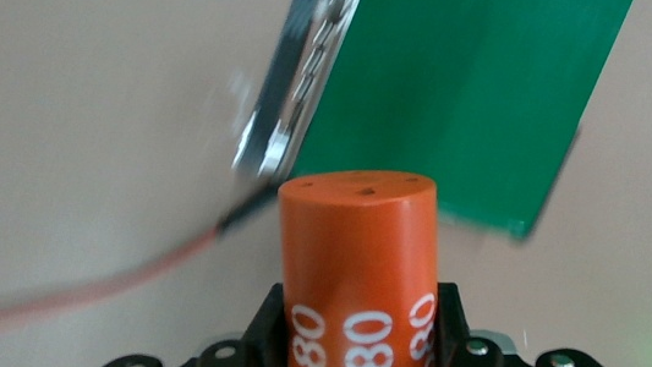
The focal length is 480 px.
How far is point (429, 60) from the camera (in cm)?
24.5
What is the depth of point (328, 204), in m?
0.119
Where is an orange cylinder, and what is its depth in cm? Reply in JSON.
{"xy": [360, 228], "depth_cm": 11.9}
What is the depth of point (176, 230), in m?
0.292
